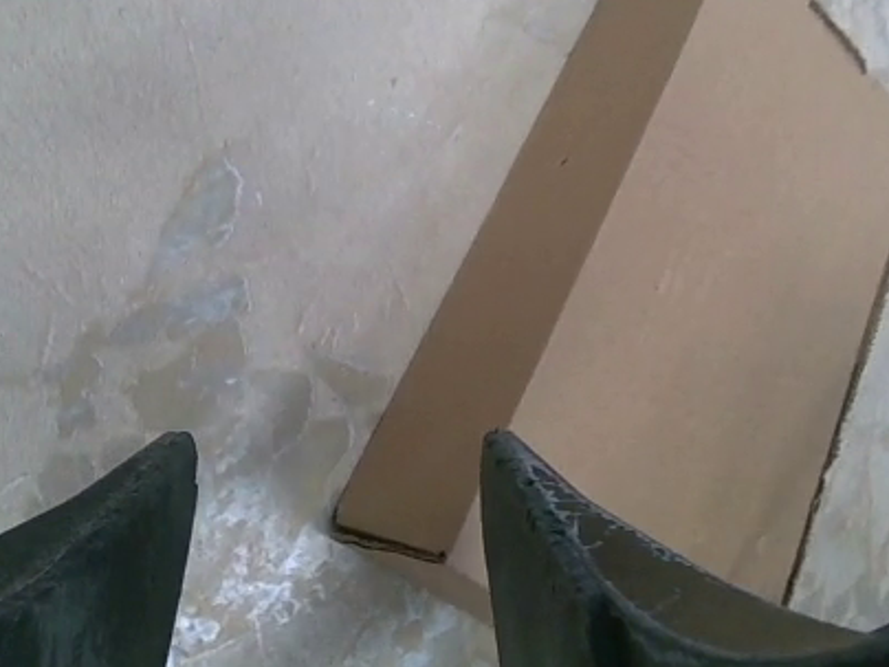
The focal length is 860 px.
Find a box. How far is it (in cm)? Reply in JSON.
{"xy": [661, 307], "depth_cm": 19.4}
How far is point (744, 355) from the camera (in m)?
0.21
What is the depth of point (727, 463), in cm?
20.1
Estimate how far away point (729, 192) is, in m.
0.21
